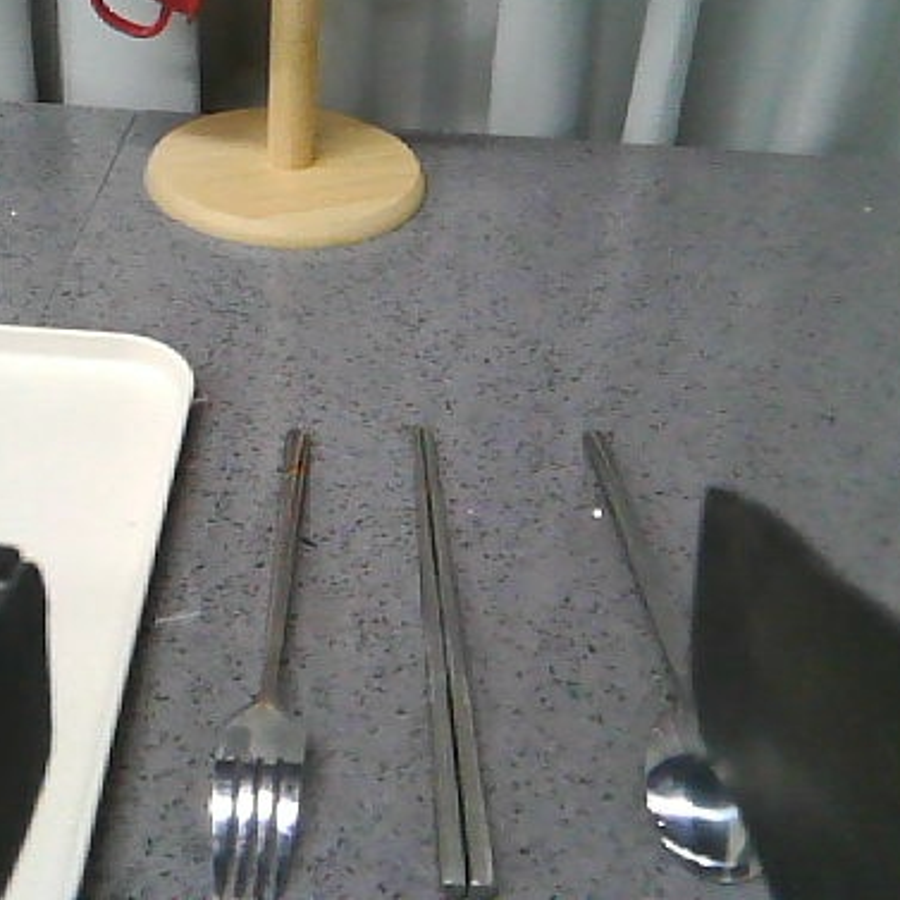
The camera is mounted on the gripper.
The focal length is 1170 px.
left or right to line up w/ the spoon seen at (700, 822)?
Right
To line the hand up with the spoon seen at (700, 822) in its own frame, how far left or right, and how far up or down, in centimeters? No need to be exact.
9 cm to the right / 17 cm down
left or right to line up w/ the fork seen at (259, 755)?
Left
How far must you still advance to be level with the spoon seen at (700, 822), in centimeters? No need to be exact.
About 15 cm
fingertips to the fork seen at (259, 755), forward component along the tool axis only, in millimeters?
About 164 mm
